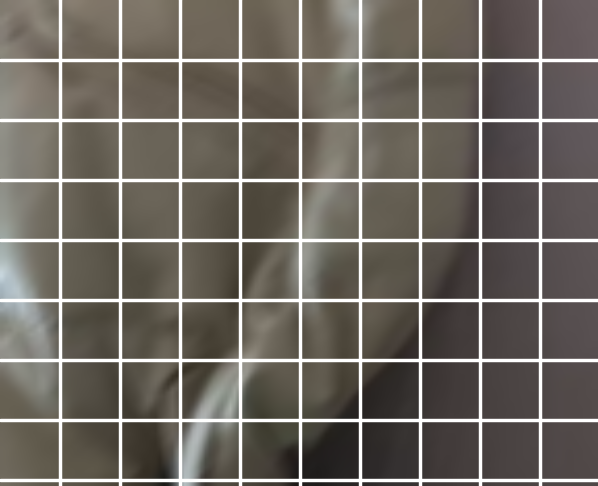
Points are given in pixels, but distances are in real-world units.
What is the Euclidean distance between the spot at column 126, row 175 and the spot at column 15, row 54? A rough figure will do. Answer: 57 millimetres
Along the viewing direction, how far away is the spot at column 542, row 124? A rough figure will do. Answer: 132 millimetres
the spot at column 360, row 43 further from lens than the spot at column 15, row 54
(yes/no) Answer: no
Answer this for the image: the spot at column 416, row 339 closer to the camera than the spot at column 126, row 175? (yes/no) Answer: no
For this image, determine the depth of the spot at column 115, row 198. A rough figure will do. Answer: 115 millimetres
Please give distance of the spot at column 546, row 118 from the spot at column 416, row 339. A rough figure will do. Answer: 69 millimetres
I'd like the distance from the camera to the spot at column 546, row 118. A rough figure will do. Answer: 131 millimetres
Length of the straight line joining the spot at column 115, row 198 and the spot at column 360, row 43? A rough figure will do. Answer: 62 millimetres
